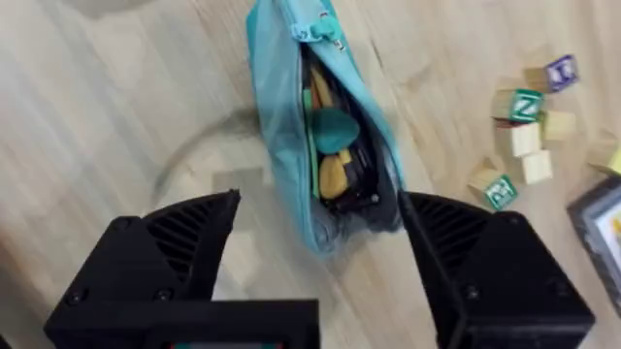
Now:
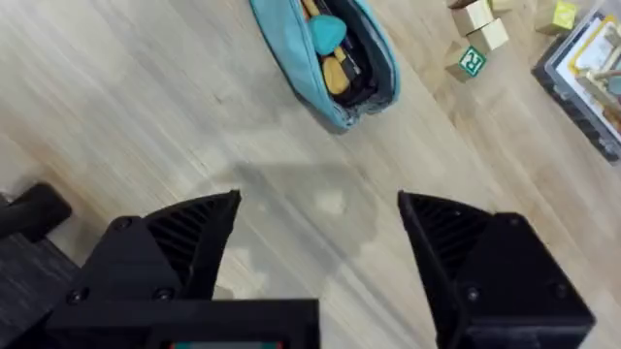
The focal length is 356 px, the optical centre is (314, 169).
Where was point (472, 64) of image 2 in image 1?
[498, 196]
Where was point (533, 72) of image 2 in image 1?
[567, 209]
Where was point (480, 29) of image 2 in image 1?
[521, 158]
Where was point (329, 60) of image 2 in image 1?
[330, 160]
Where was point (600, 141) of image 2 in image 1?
[620, 303]
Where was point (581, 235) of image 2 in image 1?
out of view
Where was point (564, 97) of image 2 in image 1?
[594, 250]
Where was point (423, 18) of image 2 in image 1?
[458, 123]
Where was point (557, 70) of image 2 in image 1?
[595, 222]
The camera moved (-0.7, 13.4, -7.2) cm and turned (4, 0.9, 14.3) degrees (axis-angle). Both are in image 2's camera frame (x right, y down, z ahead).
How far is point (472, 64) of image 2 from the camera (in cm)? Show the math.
Match in image 1: (498, 196)
Lens distortion: small
With the camera's turn undone = (498, 196) rotated by (-4, -0.9, -14.3) degrees = (496, 175)
Shift in y = 175 - 64 = 111 px
Pixels from centre = 175 - 169 = 6 px
Depth = (focal length · move down - pixels from centre · move ahead) / shift = (356 · 13.4 - 6 · (-7.2)) / 111 = (4770.4 - (-43.2)) / 111 = 4813.6 / 111 = 43.4 cm
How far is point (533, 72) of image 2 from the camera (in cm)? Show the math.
Match in image 1: (567, 209)
Lens distortion: small
With the camera's turn undone = (567, 209) rotated by (-4, -0.9, -14.3) degrees = (565, 171)
Shift in y = 171 - 72 = 99 px
Pixels from centre = 171 - 169 = 2 px
Depth = (focal length · move down - pixels from centre · move ahead) / shift = (356 · 13.4 - 2 · (-7.2)) / 99 = (4770.4 - (-14.4)) / 99 = 4784.8 / 99 = 48.3 cm
